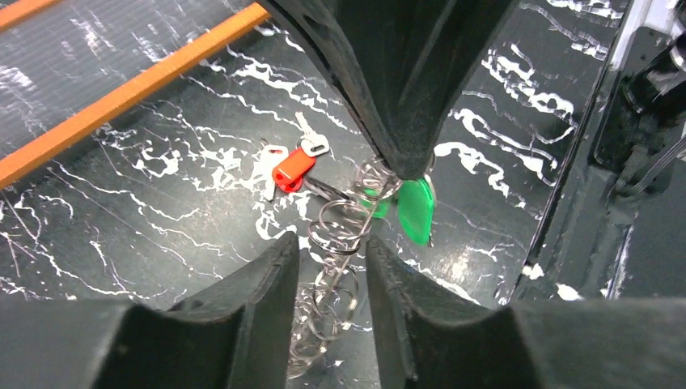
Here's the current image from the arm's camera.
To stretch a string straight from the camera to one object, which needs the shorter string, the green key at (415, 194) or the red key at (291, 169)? the green key
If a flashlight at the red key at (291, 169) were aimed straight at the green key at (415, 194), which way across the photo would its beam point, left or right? right
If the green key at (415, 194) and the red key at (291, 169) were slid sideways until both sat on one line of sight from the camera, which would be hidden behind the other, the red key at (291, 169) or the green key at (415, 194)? the red key
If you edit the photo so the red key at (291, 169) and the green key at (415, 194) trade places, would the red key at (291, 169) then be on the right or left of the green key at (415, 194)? right
